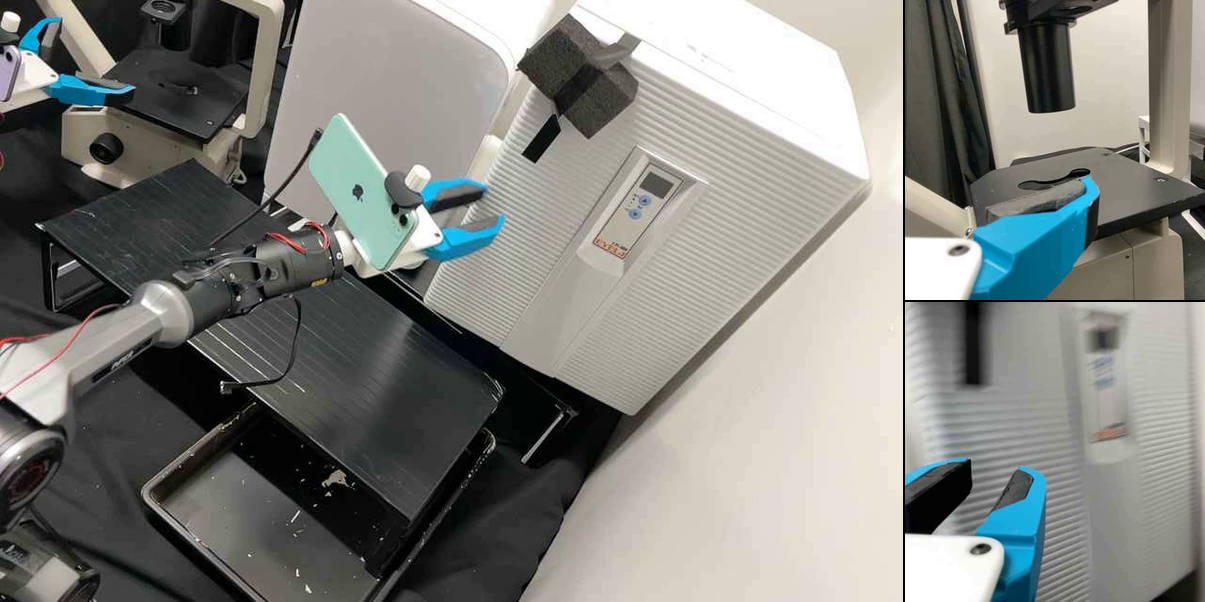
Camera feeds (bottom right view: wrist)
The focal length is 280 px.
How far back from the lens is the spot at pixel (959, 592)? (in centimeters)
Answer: 5.8 cm
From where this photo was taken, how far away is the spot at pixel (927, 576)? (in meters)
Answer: 0.061 m
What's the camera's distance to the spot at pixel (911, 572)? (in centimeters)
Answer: 6.2 cm
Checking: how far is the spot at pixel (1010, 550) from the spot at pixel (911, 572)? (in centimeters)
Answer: 2.3 cm
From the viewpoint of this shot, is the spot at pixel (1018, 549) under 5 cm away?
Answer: no
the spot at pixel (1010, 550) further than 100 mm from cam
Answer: no
